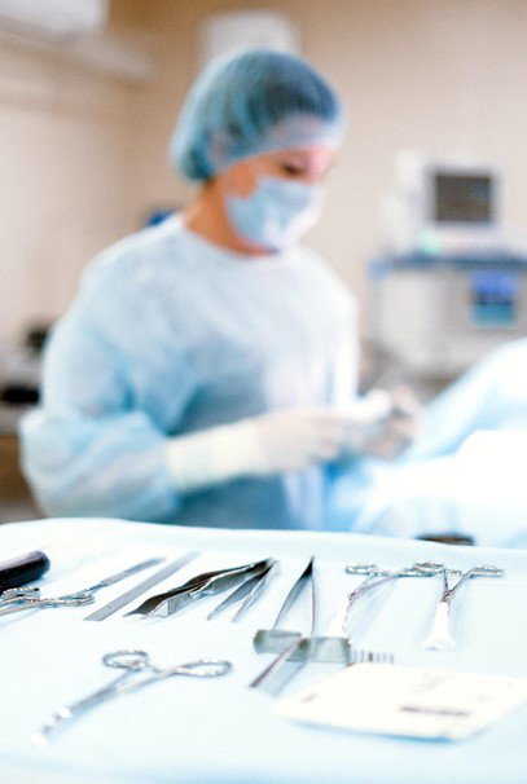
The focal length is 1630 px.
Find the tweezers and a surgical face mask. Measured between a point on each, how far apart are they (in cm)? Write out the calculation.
Tweezers: at (197, 589), depth ≈ 148.6 cm
Surgical face mask: at (275, 212), depth ≈ 229.6 cm
Gap in the image plane ≈ 43.9 cm
Depth gap = 229.6 - 148.6 = 81.0 cm
Total distance = sqrt(gap in the image plane^2 + depth gap^2) = sqrt(43.9^2 + 81.0^2) = 92.1 cm
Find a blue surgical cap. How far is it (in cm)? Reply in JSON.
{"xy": [253, 111], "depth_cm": 222.1}
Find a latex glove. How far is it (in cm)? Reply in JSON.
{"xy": [257, 446], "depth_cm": 211.8}
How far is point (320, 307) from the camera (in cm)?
236.8
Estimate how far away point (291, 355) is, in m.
2.27
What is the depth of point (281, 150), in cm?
226.8
